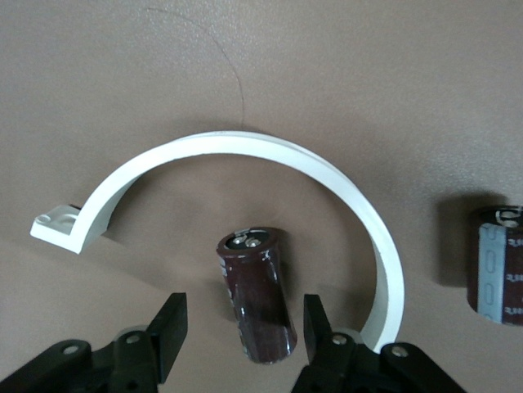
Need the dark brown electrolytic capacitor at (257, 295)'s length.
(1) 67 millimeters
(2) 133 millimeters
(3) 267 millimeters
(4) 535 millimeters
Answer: (1) 67 millimeters
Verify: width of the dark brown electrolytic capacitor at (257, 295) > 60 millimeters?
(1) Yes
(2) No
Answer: (2) No
